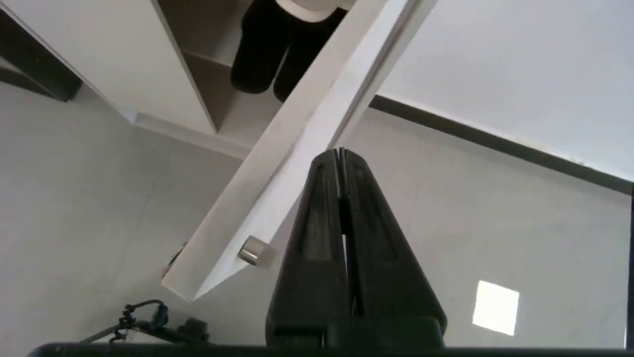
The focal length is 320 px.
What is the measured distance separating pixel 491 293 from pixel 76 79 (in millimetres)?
1374

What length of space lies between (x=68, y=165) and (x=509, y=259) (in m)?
1.306

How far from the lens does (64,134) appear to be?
916 millimetres

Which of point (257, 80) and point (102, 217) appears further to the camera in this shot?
point (102, 217)

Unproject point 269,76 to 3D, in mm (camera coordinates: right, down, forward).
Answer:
(-81, -186, 595)

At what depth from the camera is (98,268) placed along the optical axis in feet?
2.836

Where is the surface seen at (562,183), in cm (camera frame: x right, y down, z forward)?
(78.0, 2.0, 99.9)

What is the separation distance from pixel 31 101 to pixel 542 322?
63.72 inches

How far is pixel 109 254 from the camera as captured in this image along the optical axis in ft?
2.863

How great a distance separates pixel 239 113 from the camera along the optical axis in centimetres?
82.8

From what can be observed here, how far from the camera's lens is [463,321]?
3.017 feet

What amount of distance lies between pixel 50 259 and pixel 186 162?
17.26 inches

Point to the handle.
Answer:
[255,253]

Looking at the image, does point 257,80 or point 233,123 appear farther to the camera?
point 233,123

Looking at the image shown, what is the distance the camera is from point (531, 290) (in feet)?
3.113

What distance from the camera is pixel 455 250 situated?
0.946 m

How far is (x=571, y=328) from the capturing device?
942mm

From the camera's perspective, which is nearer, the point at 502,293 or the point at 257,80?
the point at 257,80

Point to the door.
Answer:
[297,159]
